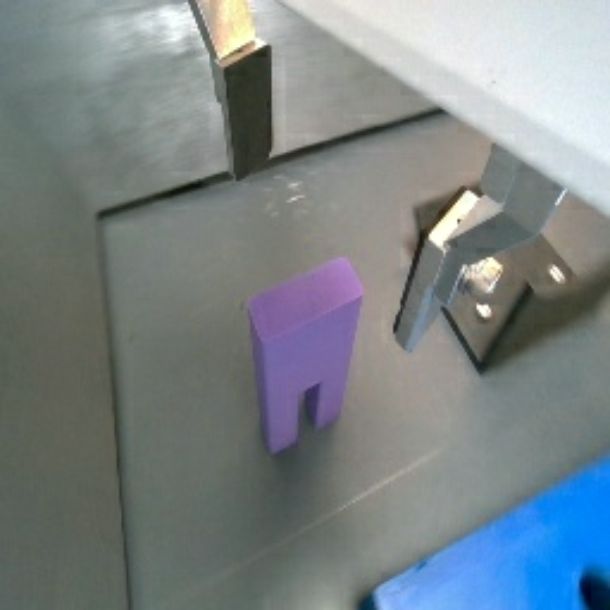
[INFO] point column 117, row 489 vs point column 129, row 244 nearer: point column 117, row 489
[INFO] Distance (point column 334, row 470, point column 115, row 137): 282 mm
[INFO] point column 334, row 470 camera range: 239 mm
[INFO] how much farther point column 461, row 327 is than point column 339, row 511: 56 mm
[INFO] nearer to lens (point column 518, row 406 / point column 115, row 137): point column 518, row 406
